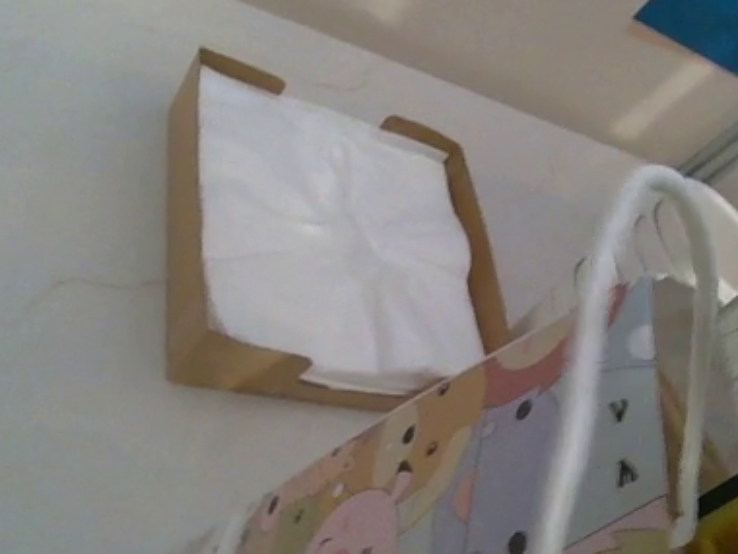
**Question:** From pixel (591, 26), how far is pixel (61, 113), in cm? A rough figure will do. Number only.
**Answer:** 50

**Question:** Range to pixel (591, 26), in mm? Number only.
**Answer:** 746

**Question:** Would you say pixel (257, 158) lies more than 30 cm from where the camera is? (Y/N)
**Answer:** Y

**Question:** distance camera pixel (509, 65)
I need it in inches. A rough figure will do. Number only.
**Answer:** 30

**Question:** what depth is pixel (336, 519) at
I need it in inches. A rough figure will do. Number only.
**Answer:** 10

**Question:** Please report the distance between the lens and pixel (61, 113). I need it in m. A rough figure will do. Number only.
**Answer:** 0.48

